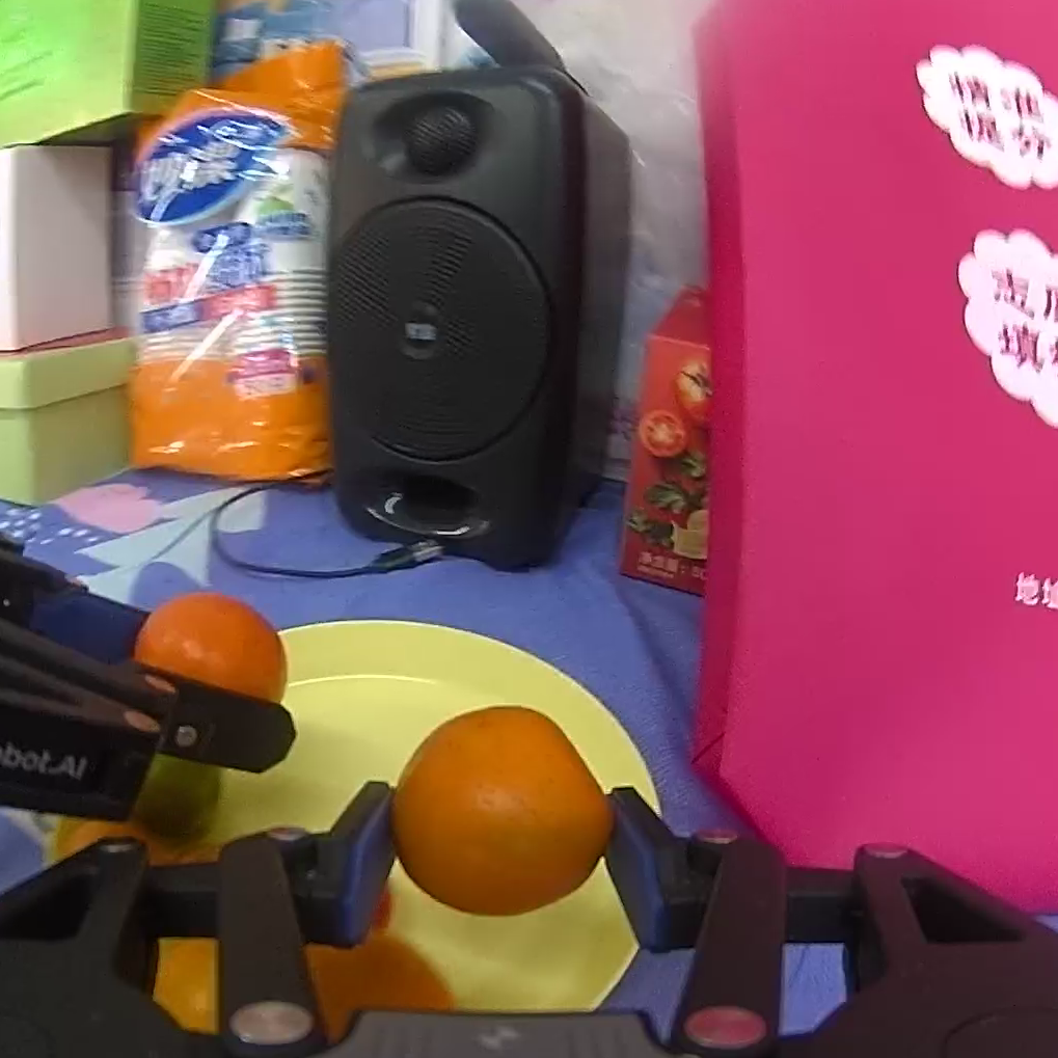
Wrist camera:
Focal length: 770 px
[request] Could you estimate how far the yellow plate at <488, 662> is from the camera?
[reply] 27.6 centimeters
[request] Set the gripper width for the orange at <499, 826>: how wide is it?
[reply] 3.5 centimeters
